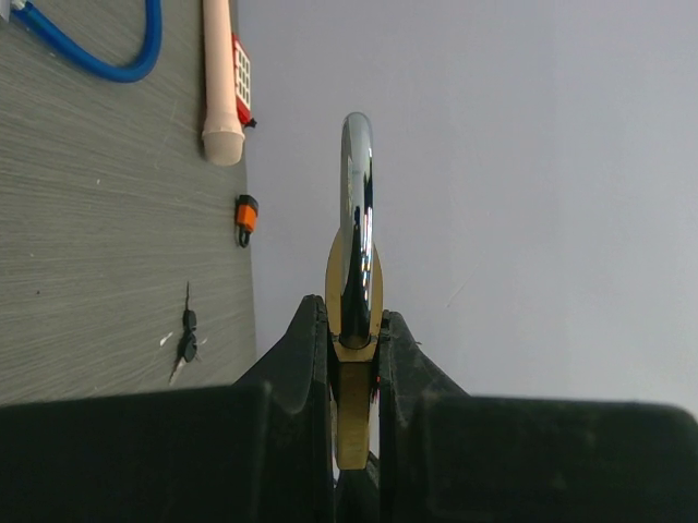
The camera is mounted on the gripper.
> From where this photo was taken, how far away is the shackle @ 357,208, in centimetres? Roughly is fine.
~11 centimetres
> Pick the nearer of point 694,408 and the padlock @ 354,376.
The padlock @ 354,376
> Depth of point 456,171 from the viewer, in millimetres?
~758 millimetres
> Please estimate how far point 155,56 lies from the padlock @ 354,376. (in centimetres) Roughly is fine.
~45 centimetres
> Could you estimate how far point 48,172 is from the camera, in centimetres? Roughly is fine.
~32 centimetres
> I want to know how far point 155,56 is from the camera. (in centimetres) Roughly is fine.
~45 centimetres
